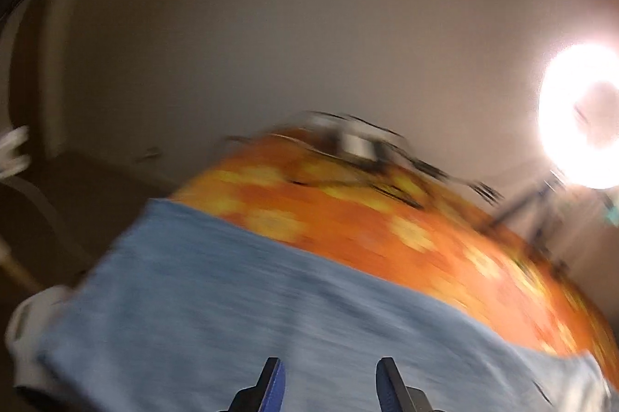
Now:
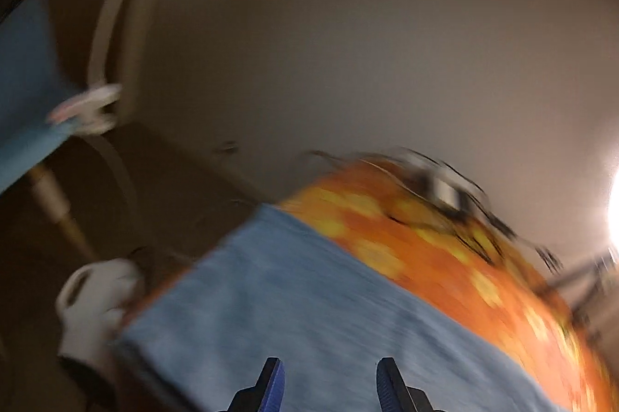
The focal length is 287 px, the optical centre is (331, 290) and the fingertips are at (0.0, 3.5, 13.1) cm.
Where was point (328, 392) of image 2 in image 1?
[210, 370]
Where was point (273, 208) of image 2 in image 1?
[162, 200]
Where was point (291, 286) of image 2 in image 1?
[178, 272]
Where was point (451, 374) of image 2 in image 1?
[366, 333]
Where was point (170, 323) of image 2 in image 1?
[69, 330]
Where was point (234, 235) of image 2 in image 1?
[125, 236]
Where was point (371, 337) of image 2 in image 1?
[259, 306]
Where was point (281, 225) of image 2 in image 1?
[171, 215]
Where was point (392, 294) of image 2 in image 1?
[288, 259]
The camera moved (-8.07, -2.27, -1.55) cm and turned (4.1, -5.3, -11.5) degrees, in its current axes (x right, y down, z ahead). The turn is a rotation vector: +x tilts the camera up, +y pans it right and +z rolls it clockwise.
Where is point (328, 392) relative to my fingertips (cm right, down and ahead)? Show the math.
In image 1: (210, 370)
Lens distortion: too large to triangulate
Depth ≈ 21.9 cm
Right of the camera ≈ -0.3 cm
Down from the camera ≈ 8.2 cm
From the fingertips = (right, down, depth) − fingertips = (-0.3, 8.2, 21.9) − (0.0, 3.5, 13.1) = (-0.3, 4.7, 8.8) cm
Is that point where the fingertips would close? no
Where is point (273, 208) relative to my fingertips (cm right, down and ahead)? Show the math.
In image 1: (162, 200)
Lens distortion: too large to triangulate
Depth ≈ 32.2 cm
Right of the camera ≈ -6.9 cm
Down from the camera ≈ -9.6 cm
From the fingertips = (right, down, depth) − fingertips = (-6.9, -9.6, 32.2) − (0.0, 3.5, 13.1) = (-6.9, -13.1, 19.1) cm
Is that point where the fingertips would close? no
